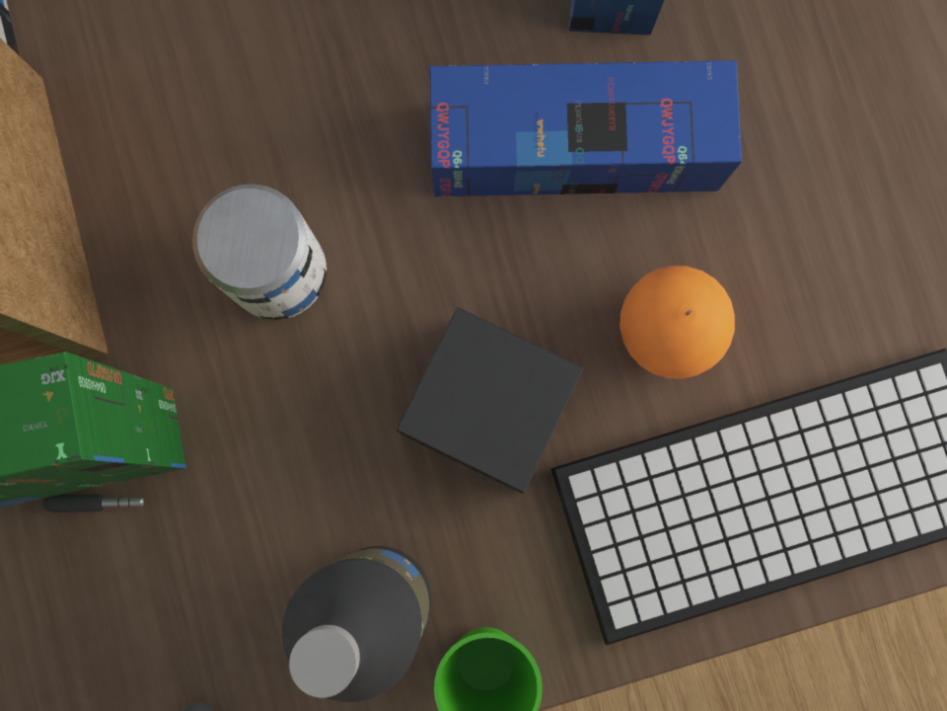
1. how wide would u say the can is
That'd be about 2.8 inches.
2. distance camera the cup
It's roughly 31.0 inches from the lens.
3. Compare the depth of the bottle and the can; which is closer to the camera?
The bottle.
